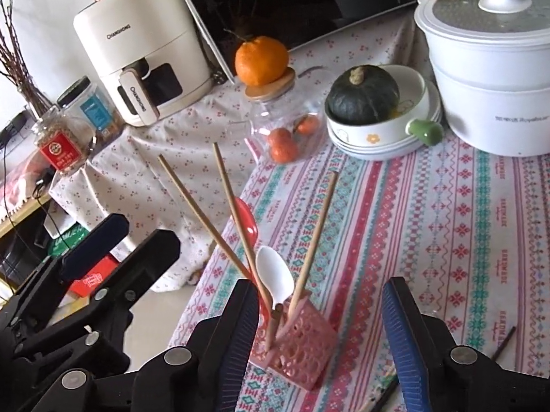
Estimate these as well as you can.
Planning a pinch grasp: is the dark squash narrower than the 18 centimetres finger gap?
yes
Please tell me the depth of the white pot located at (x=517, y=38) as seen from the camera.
about 29.7 centimetres
